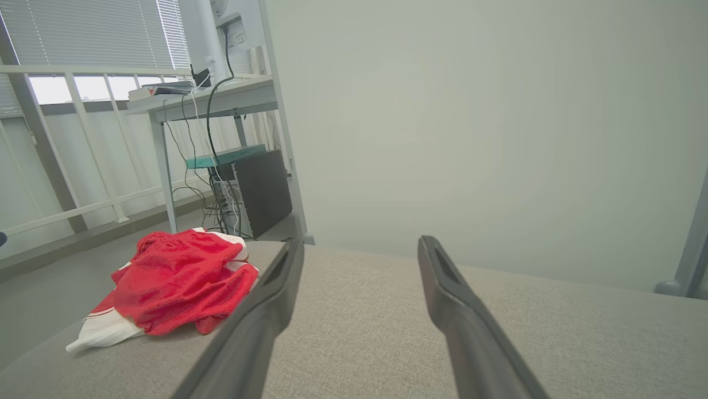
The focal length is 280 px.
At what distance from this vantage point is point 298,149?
0.899 meters

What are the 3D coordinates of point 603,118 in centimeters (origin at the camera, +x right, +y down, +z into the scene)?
(45.6, -14.8, 51.2)

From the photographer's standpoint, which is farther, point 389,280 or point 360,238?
point 360,238

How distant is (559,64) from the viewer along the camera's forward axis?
1.721 ft

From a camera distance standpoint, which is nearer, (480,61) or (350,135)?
(480,61)

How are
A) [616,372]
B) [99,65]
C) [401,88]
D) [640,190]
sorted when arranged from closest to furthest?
[616,372], [640,190], [401,88], [99,65]

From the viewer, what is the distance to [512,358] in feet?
0.195

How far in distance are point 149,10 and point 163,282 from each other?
2.853 meters

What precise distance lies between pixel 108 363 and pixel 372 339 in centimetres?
31.4

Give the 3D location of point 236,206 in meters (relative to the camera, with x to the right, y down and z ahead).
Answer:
(-0.662, 0.043, 1.603)

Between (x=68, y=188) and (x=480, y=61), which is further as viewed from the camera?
(x=68, y=188)

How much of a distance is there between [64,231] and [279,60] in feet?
6.276

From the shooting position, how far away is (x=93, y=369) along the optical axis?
30.8cm

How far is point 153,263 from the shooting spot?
380mm

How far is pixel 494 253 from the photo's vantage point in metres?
0.680

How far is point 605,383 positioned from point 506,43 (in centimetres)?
57.3

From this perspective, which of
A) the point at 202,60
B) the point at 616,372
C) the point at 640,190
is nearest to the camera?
the point at 616,372

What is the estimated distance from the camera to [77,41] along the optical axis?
186.9 centimetres

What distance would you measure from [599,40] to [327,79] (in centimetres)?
57.4

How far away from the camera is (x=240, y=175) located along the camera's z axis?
1.569 meters

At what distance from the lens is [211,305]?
344mm

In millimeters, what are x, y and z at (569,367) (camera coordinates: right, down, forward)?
(191, 148, 233)

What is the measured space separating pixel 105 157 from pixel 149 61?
0.883 metres
